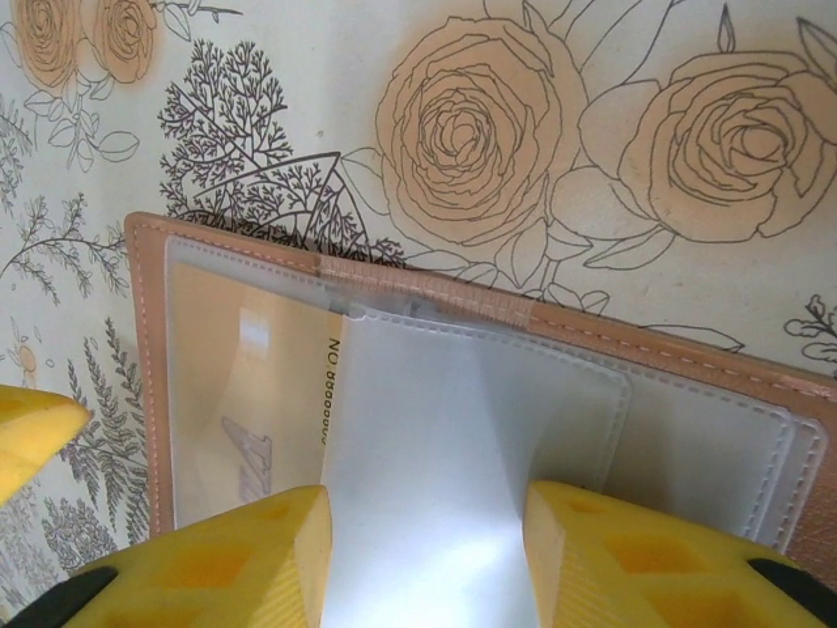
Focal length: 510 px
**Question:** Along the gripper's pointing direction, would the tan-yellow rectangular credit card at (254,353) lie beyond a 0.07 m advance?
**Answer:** no

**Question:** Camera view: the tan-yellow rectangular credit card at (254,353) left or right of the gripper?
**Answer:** Left, I think.

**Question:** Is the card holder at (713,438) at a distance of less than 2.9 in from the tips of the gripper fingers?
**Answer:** yes

